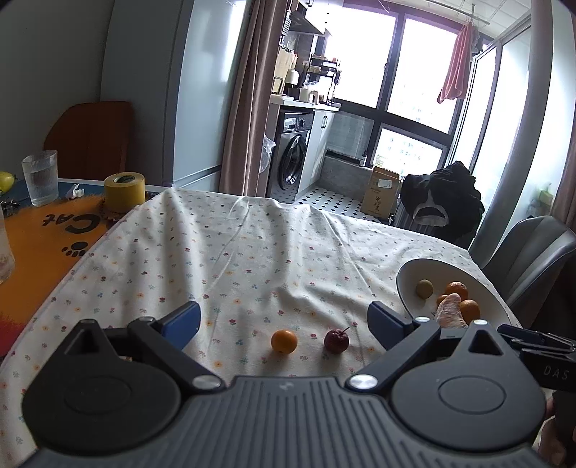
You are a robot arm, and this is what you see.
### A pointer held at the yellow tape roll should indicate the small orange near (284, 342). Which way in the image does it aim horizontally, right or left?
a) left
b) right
b)

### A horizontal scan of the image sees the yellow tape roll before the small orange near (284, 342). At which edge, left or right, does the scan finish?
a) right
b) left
a)

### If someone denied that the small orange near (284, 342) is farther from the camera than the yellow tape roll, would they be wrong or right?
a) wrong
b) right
b)

